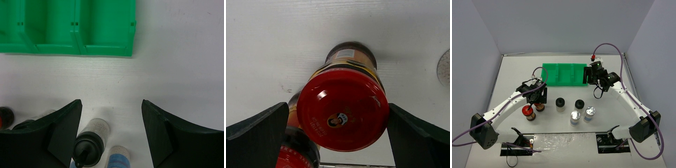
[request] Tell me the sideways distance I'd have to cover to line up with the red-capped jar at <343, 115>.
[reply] To line the gripper up with the red-capped jar at <343, 115>, it needs to move 0.6 centimetres to the right.
